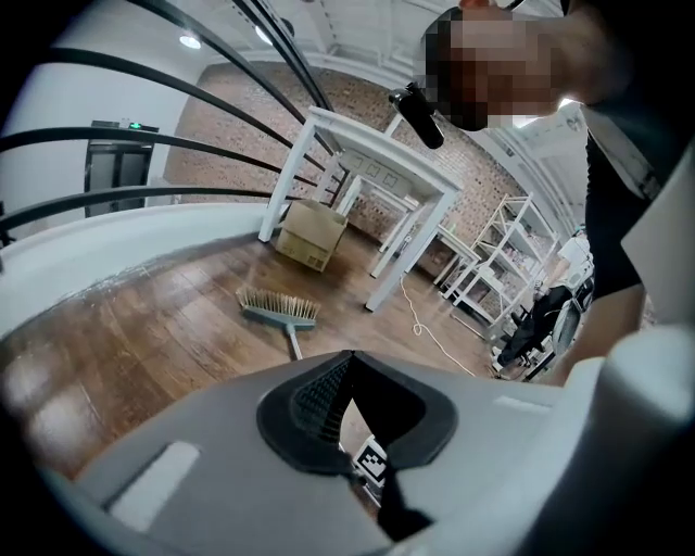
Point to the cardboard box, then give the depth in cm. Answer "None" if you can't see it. (308, 235), 70.7 cm
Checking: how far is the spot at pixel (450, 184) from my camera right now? roughly 51.4 cm
